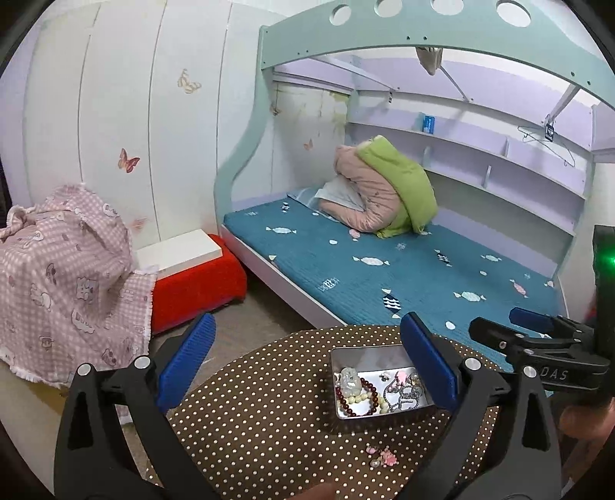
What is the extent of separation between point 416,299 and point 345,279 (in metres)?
0.30

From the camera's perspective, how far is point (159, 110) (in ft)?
2.85

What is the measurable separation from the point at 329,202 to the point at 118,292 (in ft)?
4.15

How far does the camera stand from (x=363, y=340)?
0.35m

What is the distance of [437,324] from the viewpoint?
2.392 feet

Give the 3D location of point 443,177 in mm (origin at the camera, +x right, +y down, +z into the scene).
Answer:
(943, -485, 1388)

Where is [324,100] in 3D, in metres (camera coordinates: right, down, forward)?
(0.125, -1.102, 1.527)

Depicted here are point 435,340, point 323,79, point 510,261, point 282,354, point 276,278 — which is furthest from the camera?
point 323,79

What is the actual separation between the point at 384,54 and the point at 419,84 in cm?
40.1

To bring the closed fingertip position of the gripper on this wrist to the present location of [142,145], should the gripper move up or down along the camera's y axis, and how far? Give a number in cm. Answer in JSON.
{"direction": "up", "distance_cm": 55.2}

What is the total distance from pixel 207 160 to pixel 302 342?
1.21 m

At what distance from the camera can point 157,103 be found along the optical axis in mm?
844

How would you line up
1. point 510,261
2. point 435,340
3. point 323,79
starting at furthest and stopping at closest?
point 323,79 → point 510,261 → point 435,340

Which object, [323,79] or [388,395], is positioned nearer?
[388,395]

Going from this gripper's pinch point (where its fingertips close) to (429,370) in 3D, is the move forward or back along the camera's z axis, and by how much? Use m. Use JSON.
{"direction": "back", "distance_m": 0.056}

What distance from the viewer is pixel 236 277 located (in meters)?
1.24

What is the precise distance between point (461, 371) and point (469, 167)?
1.61m

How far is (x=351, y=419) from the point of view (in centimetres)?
18.5

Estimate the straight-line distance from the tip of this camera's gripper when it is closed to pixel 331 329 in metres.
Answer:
0.26

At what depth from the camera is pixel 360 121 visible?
1.69 meters

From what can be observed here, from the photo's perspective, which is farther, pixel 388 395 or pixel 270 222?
pixel 270 222

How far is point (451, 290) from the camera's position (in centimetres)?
90.3

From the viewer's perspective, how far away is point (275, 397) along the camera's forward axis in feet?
0.85

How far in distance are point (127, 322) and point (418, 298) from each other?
1.22 m

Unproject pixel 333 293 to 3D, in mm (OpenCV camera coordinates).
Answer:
(99, 175, 876)

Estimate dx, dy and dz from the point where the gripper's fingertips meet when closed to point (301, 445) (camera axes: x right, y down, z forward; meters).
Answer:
(-0.007, 0.196, 0.071)

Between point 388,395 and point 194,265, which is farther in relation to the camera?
point 194,265
